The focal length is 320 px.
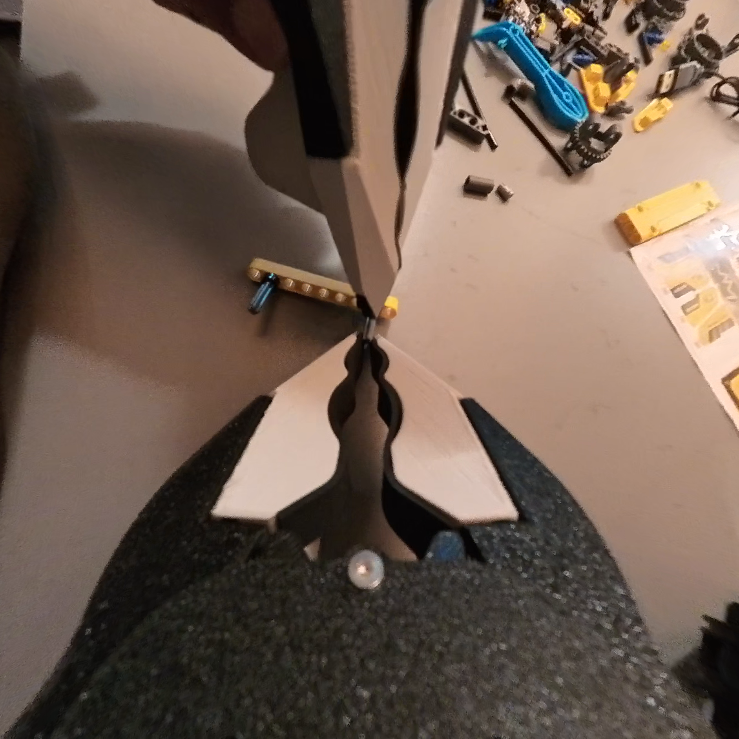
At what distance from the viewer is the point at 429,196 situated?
7.19 inches

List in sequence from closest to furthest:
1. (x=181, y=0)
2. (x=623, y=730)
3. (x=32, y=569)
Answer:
(x=623, y=730), (x=181, y=0), (x=32, y=569)

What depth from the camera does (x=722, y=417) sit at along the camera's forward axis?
19.2 centimetres

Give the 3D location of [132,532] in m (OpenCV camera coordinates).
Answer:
(-0.048, 0.033, 0.064)

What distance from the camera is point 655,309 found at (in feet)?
0.657

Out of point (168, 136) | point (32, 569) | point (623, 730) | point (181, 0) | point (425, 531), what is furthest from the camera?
point (168, 136)

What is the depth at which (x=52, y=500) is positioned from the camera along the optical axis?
118mm

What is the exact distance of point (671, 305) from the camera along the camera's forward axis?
203mm

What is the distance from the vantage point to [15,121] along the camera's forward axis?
13.1 cm

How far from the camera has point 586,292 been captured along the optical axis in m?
0.192

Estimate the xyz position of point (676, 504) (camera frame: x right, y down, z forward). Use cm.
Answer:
(16.8, 7.4, 17.2)

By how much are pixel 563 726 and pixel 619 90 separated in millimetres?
350

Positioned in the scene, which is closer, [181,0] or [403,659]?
[403,659]

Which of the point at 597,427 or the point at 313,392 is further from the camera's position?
the point at 597,427

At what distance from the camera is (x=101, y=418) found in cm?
12.6

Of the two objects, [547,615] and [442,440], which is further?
[442,440]

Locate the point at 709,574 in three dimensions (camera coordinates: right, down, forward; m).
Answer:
(0.180, 0.108, 0.166)

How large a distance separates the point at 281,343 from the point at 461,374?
9.1 cm

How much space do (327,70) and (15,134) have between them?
0.151m

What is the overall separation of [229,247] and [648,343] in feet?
0.809

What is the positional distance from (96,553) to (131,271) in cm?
11.3

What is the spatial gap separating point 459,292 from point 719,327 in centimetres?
18.6

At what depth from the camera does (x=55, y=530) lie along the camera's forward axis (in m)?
0.116
